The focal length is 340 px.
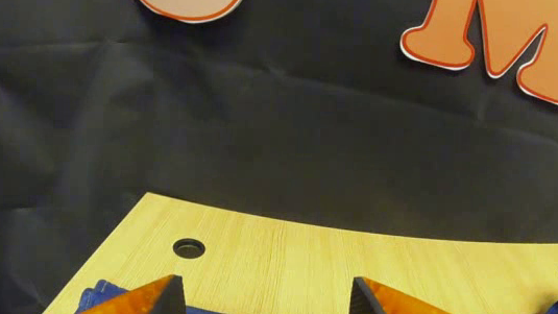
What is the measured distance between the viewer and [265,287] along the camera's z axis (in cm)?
49.1

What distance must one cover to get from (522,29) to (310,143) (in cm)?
42.3

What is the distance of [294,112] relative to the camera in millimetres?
523

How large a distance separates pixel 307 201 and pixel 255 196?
102 millimetres

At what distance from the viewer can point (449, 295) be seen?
51.8 centimetres

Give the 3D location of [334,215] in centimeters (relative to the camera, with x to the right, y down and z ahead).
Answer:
(11.2, 13.4, 65.8)

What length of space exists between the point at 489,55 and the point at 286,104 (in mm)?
342

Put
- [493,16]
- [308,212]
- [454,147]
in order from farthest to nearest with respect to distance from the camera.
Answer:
1. [308,212]
2. [454,147]
3. [493,16]

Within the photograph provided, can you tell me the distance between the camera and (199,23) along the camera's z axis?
1.452 ft

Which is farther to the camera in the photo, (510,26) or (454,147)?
(454,147)

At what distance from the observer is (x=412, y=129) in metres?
0.53

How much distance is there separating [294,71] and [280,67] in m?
0.02

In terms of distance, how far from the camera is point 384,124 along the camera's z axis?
526 millimetres

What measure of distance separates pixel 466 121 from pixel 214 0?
45.9cm

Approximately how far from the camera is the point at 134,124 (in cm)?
55.2

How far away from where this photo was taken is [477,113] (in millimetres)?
492

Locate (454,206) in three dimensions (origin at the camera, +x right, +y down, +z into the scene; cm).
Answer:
(36.6, 11.9, 62.4)

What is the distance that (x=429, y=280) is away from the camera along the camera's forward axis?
0.56 m

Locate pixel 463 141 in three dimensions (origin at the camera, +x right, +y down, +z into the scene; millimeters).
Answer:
(328, -29, 529)

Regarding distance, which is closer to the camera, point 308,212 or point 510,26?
point 510,26

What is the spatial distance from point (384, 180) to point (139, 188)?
19.14 inches

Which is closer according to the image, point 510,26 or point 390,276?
point 510,26

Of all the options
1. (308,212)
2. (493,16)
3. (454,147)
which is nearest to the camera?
(493,16)
